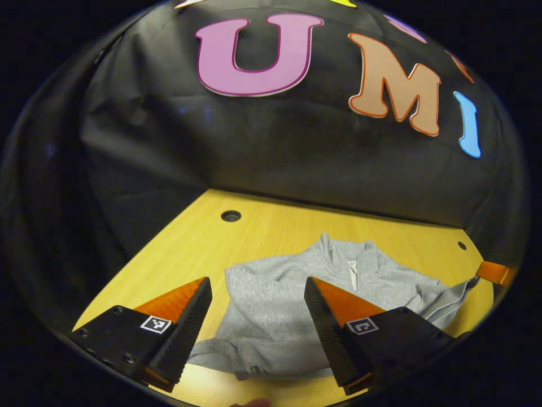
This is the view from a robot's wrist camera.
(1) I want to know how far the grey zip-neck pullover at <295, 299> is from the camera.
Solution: 9.1 inches or so.
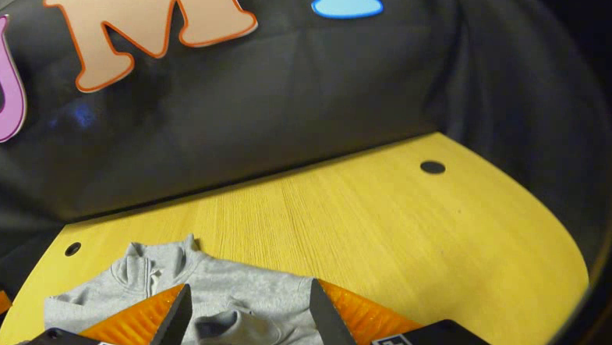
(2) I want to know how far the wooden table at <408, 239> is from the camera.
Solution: 13.9 inches or so.
